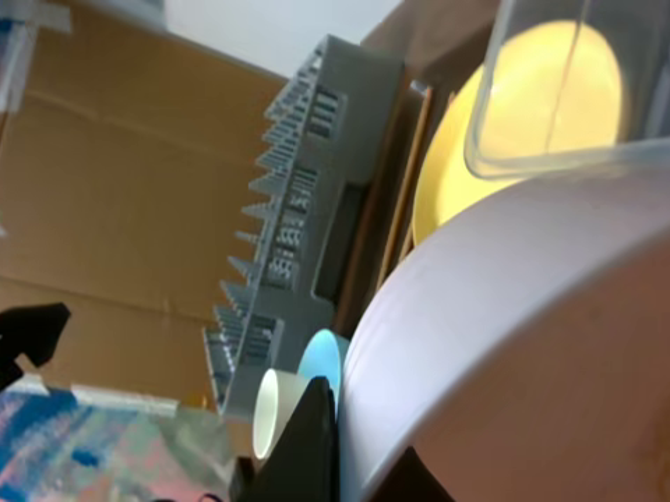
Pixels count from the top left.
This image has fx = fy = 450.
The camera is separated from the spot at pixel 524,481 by 12.0 centimetres.
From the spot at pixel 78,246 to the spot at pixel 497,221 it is 103.7 centimetres.
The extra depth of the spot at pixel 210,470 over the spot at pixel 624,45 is 88.1 centimetres.
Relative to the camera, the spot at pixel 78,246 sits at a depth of 95.0 centimetres.
